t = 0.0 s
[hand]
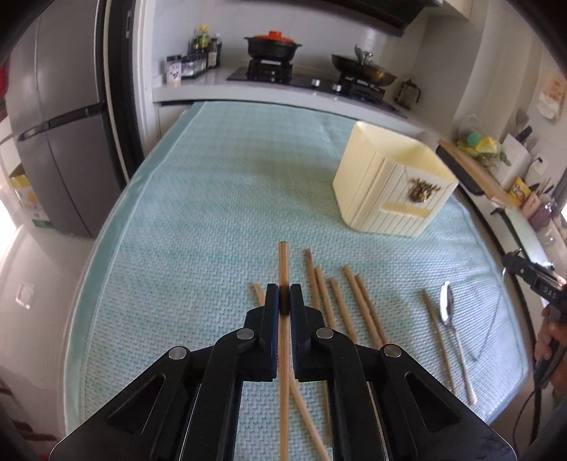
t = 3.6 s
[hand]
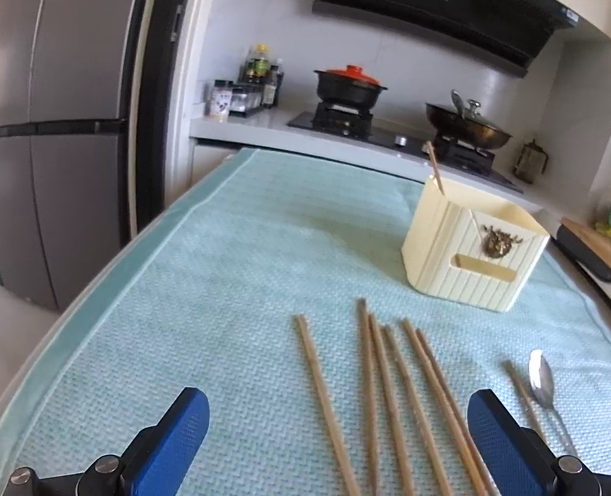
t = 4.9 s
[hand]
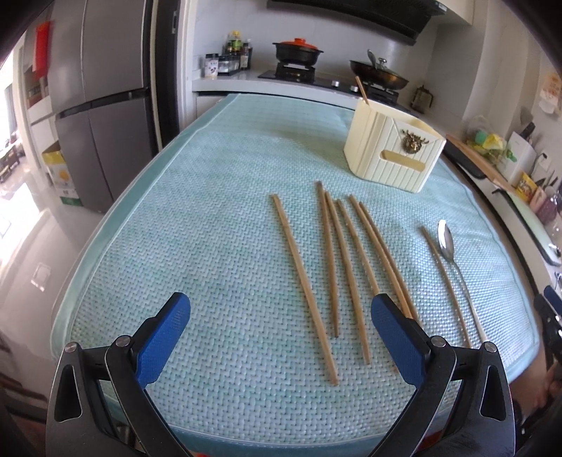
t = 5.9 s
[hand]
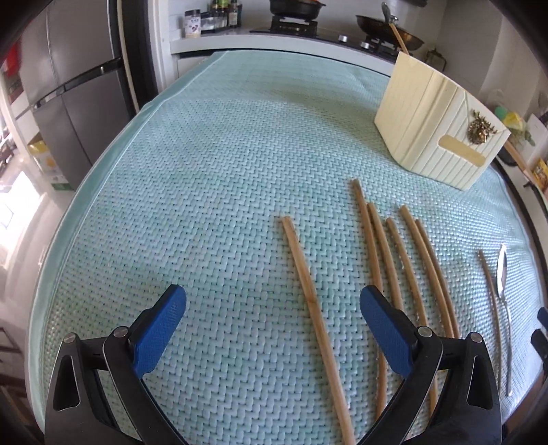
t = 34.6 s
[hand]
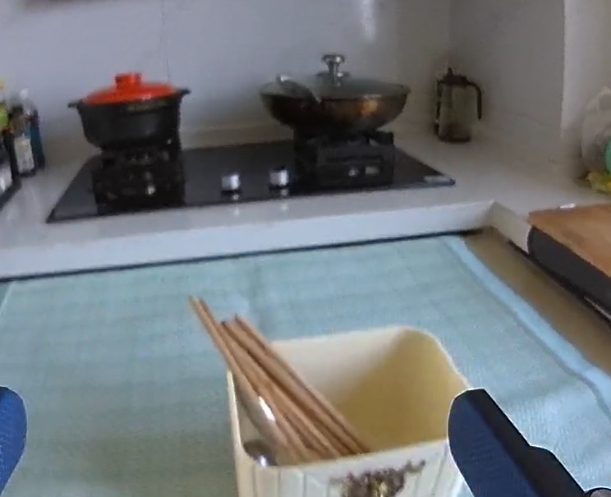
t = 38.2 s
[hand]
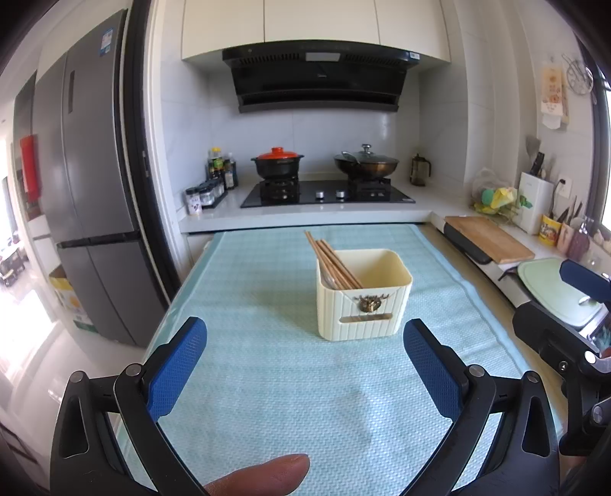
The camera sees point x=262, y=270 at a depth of 65 cm.
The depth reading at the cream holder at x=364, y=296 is 37 cm.
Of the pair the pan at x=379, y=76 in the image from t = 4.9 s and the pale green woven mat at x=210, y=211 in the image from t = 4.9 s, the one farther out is the pan.
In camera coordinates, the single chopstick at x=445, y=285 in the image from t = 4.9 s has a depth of 22 cm.
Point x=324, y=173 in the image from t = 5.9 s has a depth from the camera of 19 cm.
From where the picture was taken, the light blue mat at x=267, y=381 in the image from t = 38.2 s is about 35 cm away.
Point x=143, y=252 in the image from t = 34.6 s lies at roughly 76 cm from the camera.
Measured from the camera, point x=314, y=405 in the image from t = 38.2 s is 31 cm away.
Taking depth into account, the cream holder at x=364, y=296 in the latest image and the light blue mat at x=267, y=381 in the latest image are 22 cm apart.
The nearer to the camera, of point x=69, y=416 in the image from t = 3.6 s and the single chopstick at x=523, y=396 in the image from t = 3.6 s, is point x=69, y=416 in the image from t = 3.6 s.
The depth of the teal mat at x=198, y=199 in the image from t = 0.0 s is 31 cm.
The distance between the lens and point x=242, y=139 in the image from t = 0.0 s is 44 cm.
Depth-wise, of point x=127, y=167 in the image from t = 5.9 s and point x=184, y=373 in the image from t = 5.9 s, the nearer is point x=184, y=373 in the image from t = 5.9 s.
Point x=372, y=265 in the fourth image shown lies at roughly 14 cm from the camera.
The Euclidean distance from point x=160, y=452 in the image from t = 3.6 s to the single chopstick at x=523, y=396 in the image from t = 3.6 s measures 35 cm.
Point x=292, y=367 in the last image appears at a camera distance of 37 cm.
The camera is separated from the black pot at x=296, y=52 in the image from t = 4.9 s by 74 cm.
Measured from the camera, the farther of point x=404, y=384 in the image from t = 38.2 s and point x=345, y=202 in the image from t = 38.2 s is point x=345, y=202 in the image from t = 38.2 s.
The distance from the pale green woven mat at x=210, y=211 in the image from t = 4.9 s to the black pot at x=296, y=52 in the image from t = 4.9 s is 94 cm.
